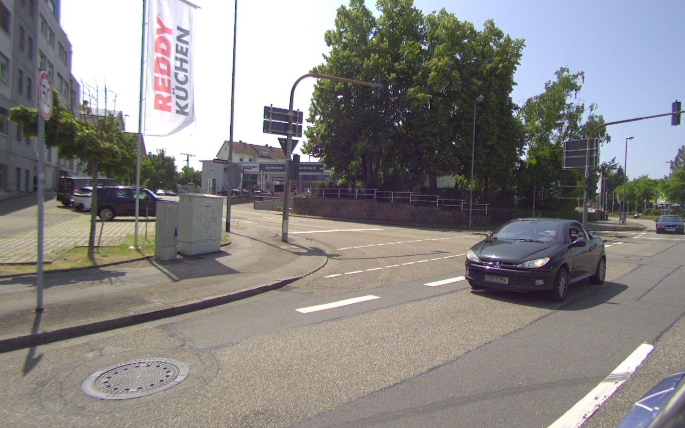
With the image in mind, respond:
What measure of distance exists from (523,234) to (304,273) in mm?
5070

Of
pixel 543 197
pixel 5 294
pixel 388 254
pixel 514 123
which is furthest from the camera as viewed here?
pixel 514 123

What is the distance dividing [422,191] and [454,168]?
14.2ft

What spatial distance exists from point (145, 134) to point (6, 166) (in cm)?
2347

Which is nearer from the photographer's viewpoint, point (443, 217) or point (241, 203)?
point (443, 217)

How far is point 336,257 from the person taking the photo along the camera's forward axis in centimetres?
1197

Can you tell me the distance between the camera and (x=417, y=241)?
54.8 feet

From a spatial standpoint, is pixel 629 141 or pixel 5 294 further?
pixel 629 141

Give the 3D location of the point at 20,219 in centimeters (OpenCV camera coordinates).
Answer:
(-1474, 23, 1756)

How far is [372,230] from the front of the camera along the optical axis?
22447 millimetres

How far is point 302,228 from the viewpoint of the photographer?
21.9 meters

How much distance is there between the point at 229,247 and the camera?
11885mm

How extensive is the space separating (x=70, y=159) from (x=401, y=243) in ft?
37.7

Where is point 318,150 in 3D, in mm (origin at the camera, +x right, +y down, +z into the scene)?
(-2271, -5646, 36293)

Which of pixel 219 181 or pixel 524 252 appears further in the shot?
pixel 219 181

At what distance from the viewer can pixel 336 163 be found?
37944 mm

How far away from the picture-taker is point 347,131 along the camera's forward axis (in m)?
35.3

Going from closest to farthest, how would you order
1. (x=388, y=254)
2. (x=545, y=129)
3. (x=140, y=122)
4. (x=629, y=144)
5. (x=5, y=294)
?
(x=5, y=294) < (x=140, y=122) < (x=388, y=254) < (x=545, y=129) < (x=629, y=144)

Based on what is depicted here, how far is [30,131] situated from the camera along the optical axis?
7.87 meters

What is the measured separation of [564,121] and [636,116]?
1777 centimetres

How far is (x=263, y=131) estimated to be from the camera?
1397 centimetres

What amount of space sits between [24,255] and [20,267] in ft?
4.15

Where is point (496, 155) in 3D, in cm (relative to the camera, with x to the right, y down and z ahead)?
(1304, -477, 3344)
